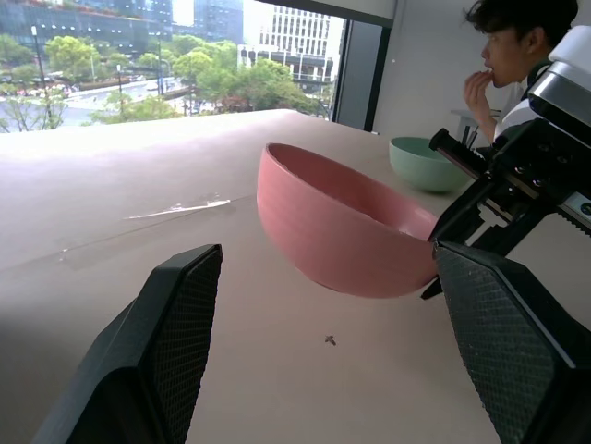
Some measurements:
How far from the camera would you say the person near 505,36 is?
(a) 884mm
(b) 1402mm
a
Looking at this photo, would you say the point at 187,401 is nearer to the camera than the pink bowl near 341,231?
(a) Yes
(b) No
a
Can you see whether the point at 108,145 or the point at 562,93 is farther from the camera?
(a) the point at 562,93
(b) the point at 108,145
b
Let me know the depth of the point at 171,298.
(a) 208mm
(b) 70mm
(c) 360mm
(d) 120mm
b
which is deeper the point at 515,142 or the point at 193,119
(a) the point at 193,119
(b) the point at 515,142
a
Estimate the camera's range to the point at 388,238.
(a) 305mm
(b) 176mm
b
